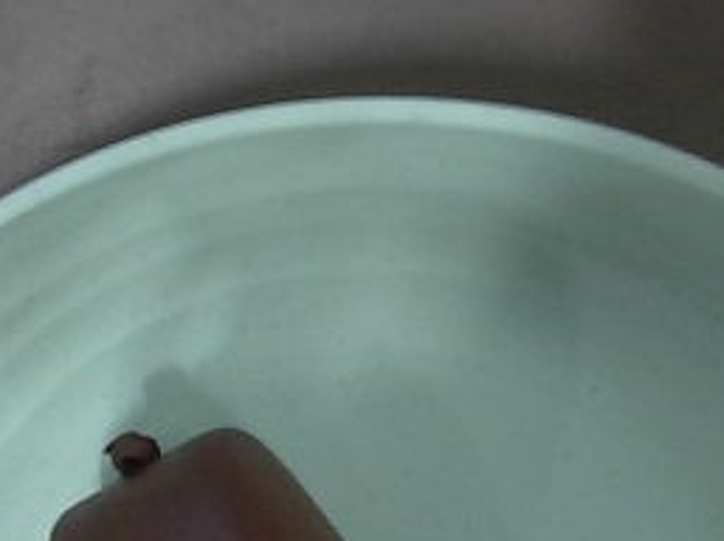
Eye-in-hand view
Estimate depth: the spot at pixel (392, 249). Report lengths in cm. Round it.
18 cm
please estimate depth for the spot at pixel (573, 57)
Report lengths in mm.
186 mm
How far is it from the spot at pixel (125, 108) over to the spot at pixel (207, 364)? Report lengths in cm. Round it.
4 cm
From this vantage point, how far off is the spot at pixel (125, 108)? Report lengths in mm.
188 mm
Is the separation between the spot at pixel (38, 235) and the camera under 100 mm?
no
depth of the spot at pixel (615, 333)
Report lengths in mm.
189 mm
